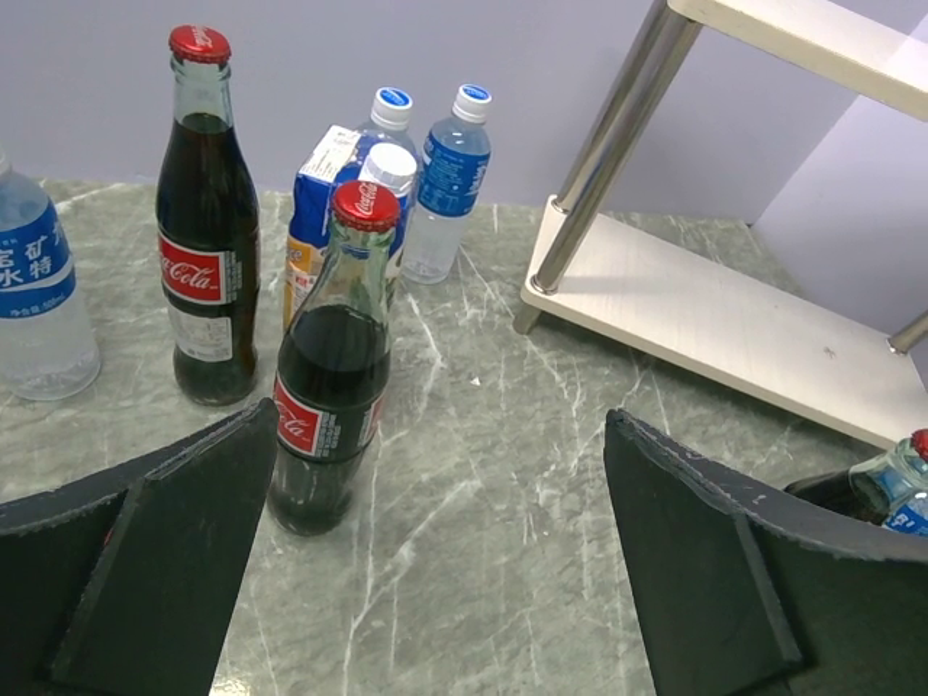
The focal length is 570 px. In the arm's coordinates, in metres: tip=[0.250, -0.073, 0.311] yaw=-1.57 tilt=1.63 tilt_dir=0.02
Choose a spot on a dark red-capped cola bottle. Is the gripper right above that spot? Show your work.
Dark red-capped cola bottle: at (334, 361)
Where the gripper would land: (319, 683)
Gap right in the picture ≈ -0.031 m (as if seen from straight overhead; perspective puts the point's pixel right of the landing spot)
Gap up in the picture ≈ 0.095 m
Picture right, in the arm's axes = (cos(yaw), sin(yaw)) = (cos(-1.57), sin(-1.57)) = (0.001, -1.000)
Picture up, in the arm's axes = (-sin(yaw), cos(yaw)) = (1.000, 0.001)
Move = gap right · picture right + gap up · picture up = -0.031 · (0.001, -1.000) + 0.095 · (1.000, 0.001) = (0.095, 0.031) m
New position = tip + move = (0.250, -0.073) + (0.095, 0.031) = (0.345, -0.042) m
Distance to move = √(0.095² + 0.031²) = 0.100 m
Lined up (within 0.02 m)? 0.100 ≥ 0.02, so no
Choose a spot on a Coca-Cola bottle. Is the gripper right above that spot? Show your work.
Coca-Cola bottle: at (208, 202)
Where the gripper would land: (319, 683)
Gap right in the picture ≈ -0.121 m
Gap up in the picture ≈ 0.193 m
Picture right, in the arm's axes = (cos(yaw), sin(yaw)) = (cos(-1.57), sin(-1.57)) = (0.001, -1.000)
Picture up, in the arm's axes = (-sin(yaw), cos(yaw)) = (1.000, 0.001)
Move = gap right · picture right + gap up · picture up = -0.121 · (0.001, -1.000) + 0.193 · (1.000, 0.001) = (0.193, 0.121) m
New position = tip + move = (0.250, -0.073) + (0.193, 0.121) = (0.443, 0.048) m
Distance to move = √(0.193² + 0.121²) = 0.228 m
Lined up (within 0.02 m)? 0.228 ≥ 0.02, so no
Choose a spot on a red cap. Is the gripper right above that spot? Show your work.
Red cap: at (200, 44)
Where the gripper would land: (319, 683)
Gap right in the picture ≈ -0.125 m
Gap up in the picture ≈ 0.204 m
Picture right, in the arm's axes = (cos(yaw), sin(yaw)) = (cos(-1.57), sin(-1.57)) = (0.001, -1.000)
Picture up, in the arm's axes = (-sin(yaw), cos(yaw)) = (1.000, 0.001)
Move = gap right · picture right + gap up · picture up = -0.125 · (0.001, -1.000) + 0.204 · (1.000, 0.001) = (0.204, 0.125) m
New position = tip + move = (0.250, -0.073) + (0.204, 0.125) = (0.454, 0.052) m
Distance to move = √(0.204² + 0.125²) = 0.239 m
Lined up (within 0.02 m)? 0.239 ≥ 0.02, so no
